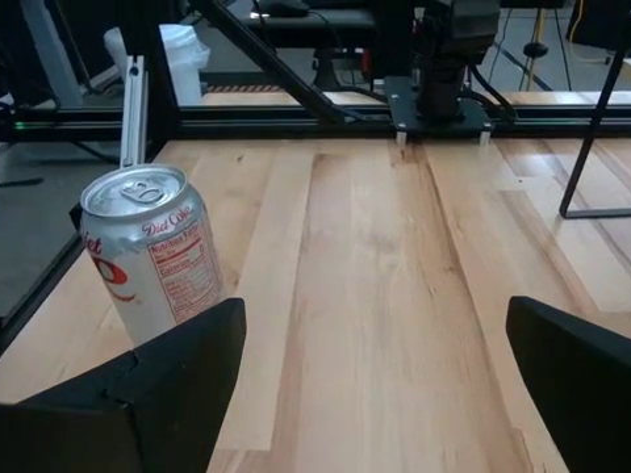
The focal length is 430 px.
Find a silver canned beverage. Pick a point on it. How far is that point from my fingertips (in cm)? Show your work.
Where the fingertips would meet: pixel (383, 311), depth: about 10.9 cm
Silver canned beverage: pixel (147, 234), depth: about 21.3 cm
Forward = object depth - fingertip depth = 21.3 - 10.9 = 10.4 cm
Right of the fingertips: about -10.8 cm
Down from the fingertips: about -2.1 cm
Straight-line distance = sqrt(forward^2 + right^2 + down^2) = sqrt(10.4^2 + (-10.8)^2 + (-2.1)^2) = 15.1 cm
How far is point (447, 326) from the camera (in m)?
0.307
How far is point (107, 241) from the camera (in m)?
0.211
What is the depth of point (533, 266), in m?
0.356
